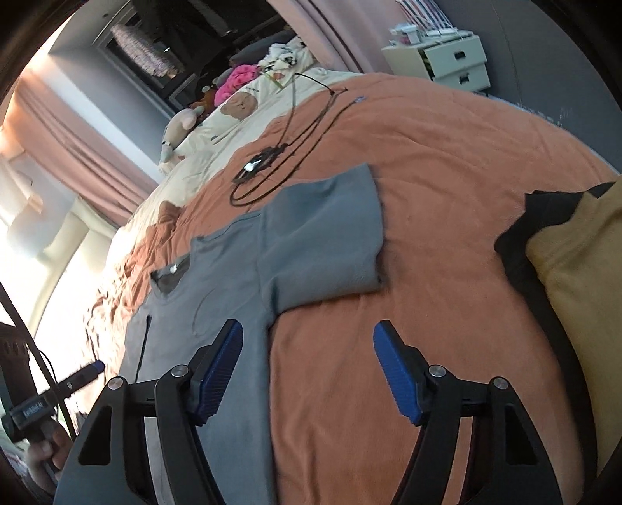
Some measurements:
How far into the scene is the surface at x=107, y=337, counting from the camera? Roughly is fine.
0.72 m, roughly.
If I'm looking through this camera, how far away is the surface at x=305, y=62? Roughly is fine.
Roughly 1.07 m.
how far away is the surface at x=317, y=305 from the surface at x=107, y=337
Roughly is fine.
0.98 m
